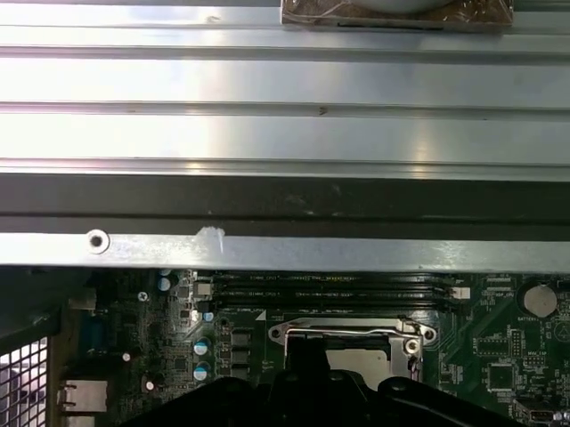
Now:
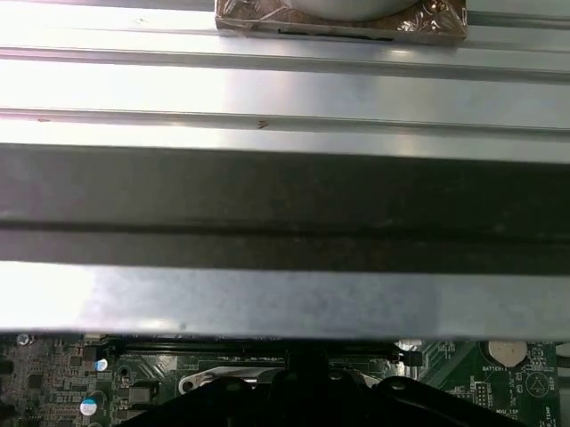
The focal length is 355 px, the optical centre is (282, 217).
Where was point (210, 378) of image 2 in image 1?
[294, 326]
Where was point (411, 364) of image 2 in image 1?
[461, 314]
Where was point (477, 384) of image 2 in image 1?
[513, 331]
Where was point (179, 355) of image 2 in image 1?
[267, 308]
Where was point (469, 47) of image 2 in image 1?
[514, 33]
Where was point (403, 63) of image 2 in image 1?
[452, 51]
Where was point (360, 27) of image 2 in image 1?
[413, 19]
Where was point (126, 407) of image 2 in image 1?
[227, 350]
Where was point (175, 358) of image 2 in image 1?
[265, 311]
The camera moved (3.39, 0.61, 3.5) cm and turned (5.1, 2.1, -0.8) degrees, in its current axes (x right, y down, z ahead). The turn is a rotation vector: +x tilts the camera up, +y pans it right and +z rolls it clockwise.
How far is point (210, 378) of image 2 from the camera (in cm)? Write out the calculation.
Match in image 1: (294, 326)
Lens distortion: small
Corrected for the turn = (294, 326) rotated by (-5.1, -2.1, 0.8) degrees = (279, 362)
Shift in x = 279 - 210 = 69 px
Pixels from centre = 279 - 282 = -3 px
Depth = (focal length × move right - pixels from centre × move ahead) / shift = (355 × 3.39 - (-3) × 3.5) / 69 = (1203.45 - (-10.5)) / 69 = 1213.95 / 69 = 17.6 cm
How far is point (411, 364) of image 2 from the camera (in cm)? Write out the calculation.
Match in image 1: (461, 314)
Lens distortion: small
Corrected for the turn = (461, 314) rotated by (-5.1, -2.1, 0.8) degrees = (448, 349)
Shift in x = 448 - 411 = 37 px
Pixels from centre = 448 - 282 = 166 px
Depth = (focal length × move right - pixels from centre × move ahead) / shift = (355 × 3.39 - 166 × 3.5) / 37 = (1203.45 - 581) / 37 = 622.45 / 37 = 16.8 cm
